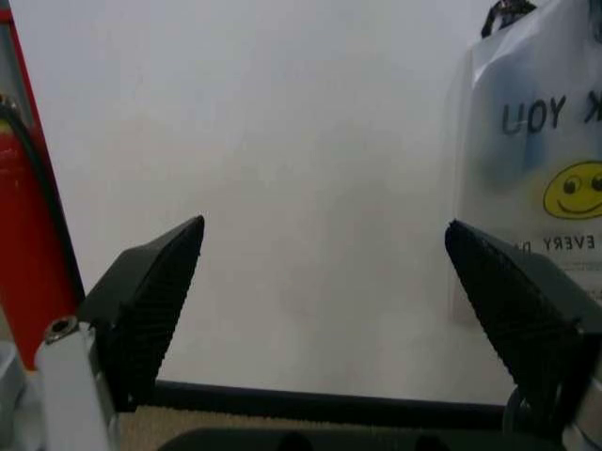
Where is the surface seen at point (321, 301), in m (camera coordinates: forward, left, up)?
(0.536, -0.038, -0.097)

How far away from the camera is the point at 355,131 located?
444mm

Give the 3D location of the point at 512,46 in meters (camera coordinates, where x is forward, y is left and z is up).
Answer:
(0.379, -0.266, 0.169)

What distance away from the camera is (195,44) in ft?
1.399

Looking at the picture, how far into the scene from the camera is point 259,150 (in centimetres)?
46.4

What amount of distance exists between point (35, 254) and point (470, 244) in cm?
69.1

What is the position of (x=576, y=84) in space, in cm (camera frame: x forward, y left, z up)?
(38.6, -35.1, 13.6)

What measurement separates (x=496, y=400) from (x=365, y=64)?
51.4 centimetres

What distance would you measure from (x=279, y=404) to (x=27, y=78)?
0.596m

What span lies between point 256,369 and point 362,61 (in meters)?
0.453

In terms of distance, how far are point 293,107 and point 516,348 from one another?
39.1cm

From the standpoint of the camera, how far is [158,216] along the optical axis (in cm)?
51.4

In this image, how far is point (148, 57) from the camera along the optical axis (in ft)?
1.435

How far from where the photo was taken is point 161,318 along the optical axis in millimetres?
96

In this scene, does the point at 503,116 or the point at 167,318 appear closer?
the point at 167,318

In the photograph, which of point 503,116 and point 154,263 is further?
point 503,116

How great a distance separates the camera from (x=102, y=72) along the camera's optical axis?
0.449 m

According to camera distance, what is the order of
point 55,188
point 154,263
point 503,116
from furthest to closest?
point 55,188, point 503,116, point 154,263

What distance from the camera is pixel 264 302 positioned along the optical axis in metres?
0.547

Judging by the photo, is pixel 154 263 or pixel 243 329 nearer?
pixel 154 263

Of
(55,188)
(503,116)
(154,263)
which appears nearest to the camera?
(154,263)

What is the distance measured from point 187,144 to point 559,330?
0.476 metres

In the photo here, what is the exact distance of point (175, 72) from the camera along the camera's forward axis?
17.33 inches
